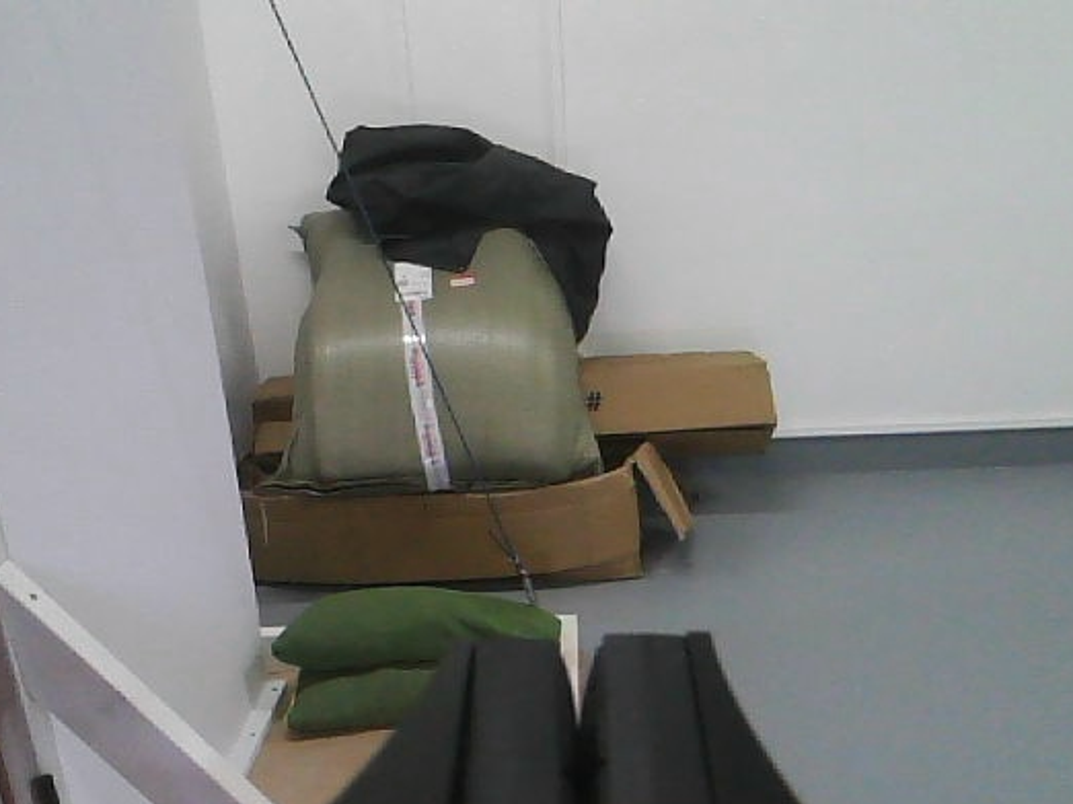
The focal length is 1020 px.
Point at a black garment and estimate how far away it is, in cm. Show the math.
Location: (432, 186)
Edges: (342, 155), (603, 267)
Size in pixels = √((603 − 342)² + (267 − 155)²) = 284 px
Actual size ≈ 59.7 cm
Distance = focal length × actual size / size in pixels = 1020 × 59.7 / 284 = 214.4 cm
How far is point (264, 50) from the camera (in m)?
2.298
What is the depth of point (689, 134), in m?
2.354
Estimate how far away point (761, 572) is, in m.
2.150
